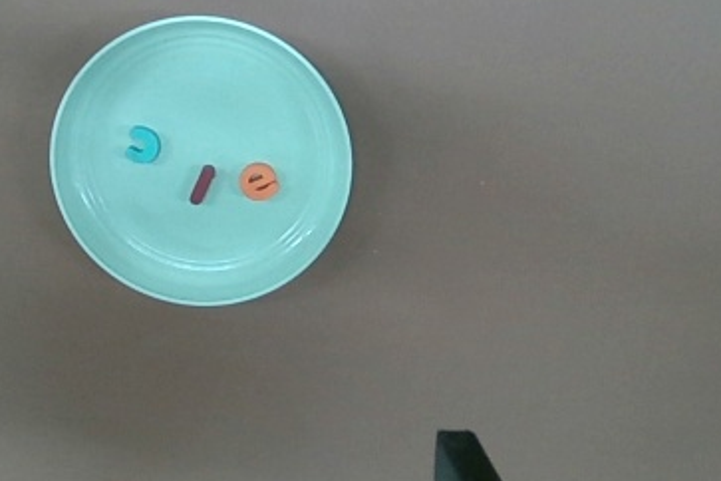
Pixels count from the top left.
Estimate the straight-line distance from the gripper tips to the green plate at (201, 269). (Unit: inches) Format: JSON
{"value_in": 14.7}

